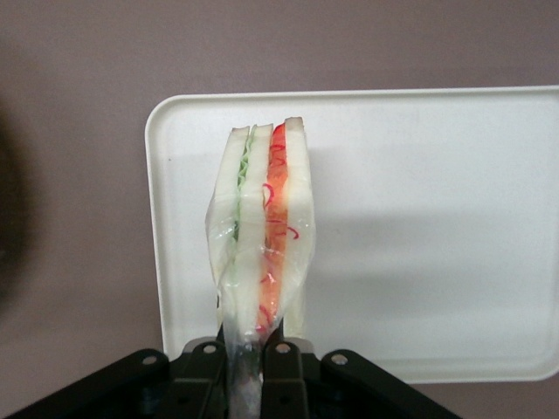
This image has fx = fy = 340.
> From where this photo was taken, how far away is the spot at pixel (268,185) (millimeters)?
190mm
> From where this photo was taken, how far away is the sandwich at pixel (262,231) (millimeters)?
172mm
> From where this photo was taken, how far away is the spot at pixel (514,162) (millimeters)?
299mm
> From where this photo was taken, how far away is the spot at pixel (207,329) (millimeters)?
321mm
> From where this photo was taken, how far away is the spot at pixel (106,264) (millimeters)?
314mm
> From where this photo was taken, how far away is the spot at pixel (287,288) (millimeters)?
157mm
